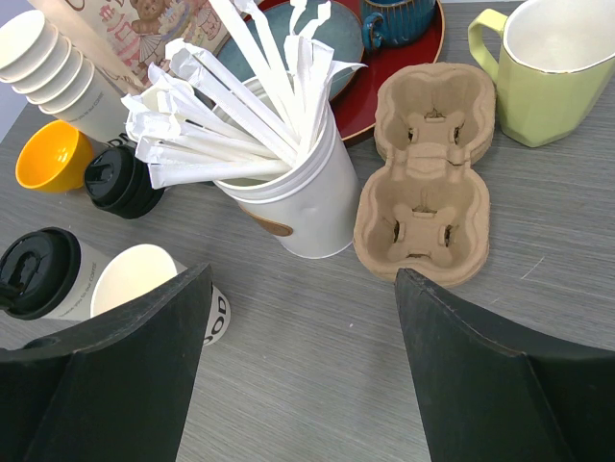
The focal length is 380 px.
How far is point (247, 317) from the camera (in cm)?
39.1
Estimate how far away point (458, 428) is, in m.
0.09
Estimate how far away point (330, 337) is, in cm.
35.6
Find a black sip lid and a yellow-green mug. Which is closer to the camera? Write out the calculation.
Black sip lid: pixel (39, 267), depth ≈ 33.3 cm
Yellow-green mug: pixel (552, 74), depth ≈ 26.7 cm
Compare the depths: 26.7 < 33.3
Closer to the camera: yellow-green mug
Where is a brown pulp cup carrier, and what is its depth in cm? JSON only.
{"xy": [424, 206], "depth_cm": 34.7}
